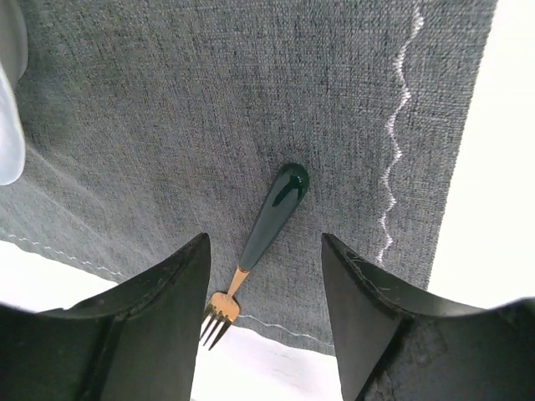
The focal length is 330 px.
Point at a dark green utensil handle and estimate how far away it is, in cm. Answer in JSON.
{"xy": [288, 190], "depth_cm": 14.5}
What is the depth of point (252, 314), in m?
0.240
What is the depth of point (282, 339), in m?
0.244
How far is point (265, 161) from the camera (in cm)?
14.9
